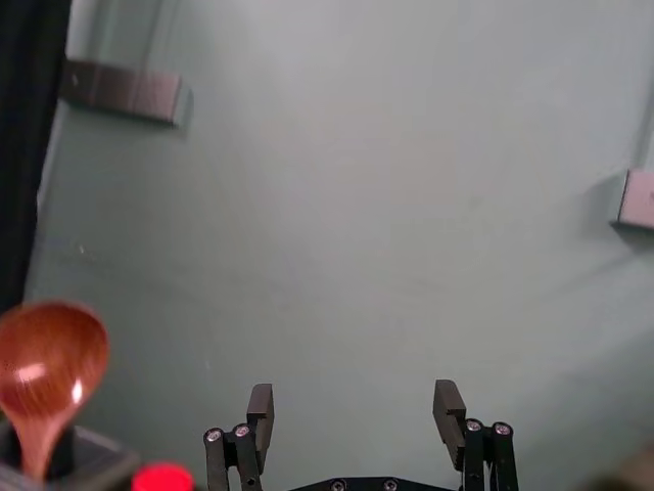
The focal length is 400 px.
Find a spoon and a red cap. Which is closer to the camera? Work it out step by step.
Spoon: pixel (53, 342), depth ~ 24.0 cm
Red cap: pixel (157, 476), depth ~ 20.3 cm
Depths: 20.3 < 24.0
Answer: red cap
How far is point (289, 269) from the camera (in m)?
0.758
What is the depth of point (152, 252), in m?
0.803
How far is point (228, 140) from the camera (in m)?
0.784
